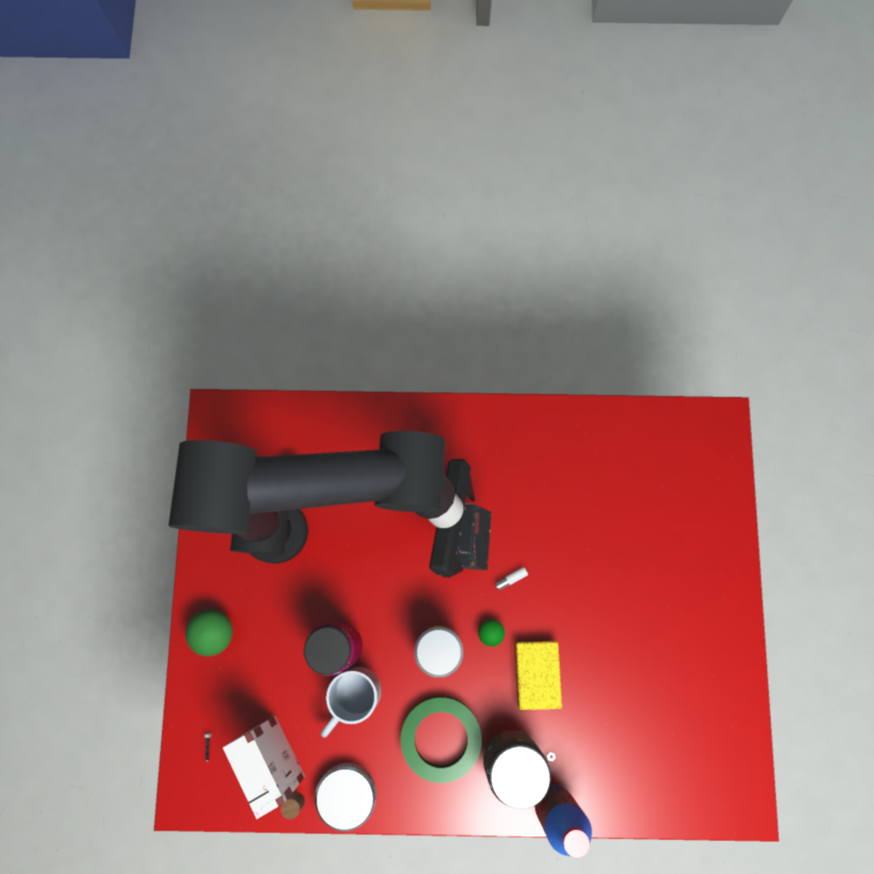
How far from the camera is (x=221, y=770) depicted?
1165 millimetres

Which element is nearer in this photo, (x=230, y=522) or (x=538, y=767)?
(x=230, y=522)

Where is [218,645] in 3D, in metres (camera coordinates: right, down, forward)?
(-0.311, 0.297, 1.150)

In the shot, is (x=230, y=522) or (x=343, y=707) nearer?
(x=230, y=522)

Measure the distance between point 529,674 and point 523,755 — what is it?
134mm

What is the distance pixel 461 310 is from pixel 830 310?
3.173ft

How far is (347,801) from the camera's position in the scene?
112.4 cm

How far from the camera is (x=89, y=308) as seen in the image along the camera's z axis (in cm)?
211.7

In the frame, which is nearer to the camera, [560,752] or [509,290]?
[560,752]

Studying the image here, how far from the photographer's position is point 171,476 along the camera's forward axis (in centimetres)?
202.3

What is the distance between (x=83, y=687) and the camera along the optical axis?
1917mm

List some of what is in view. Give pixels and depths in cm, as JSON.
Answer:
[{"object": "can", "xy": [345, 797], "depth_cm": 112.5}, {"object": "battery", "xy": [510, 579], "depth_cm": 120.8}]

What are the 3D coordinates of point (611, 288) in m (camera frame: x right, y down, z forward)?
(0.460, -0.391, 2.128)

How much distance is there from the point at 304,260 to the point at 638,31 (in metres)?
1.157

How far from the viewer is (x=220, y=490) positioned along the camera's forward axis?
75.3cm

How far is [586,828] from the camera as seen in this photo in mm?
1010

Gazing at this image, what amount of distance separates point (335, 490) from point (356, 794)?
53.3 centimetres

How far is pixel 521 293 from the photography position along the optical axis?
2.126 m
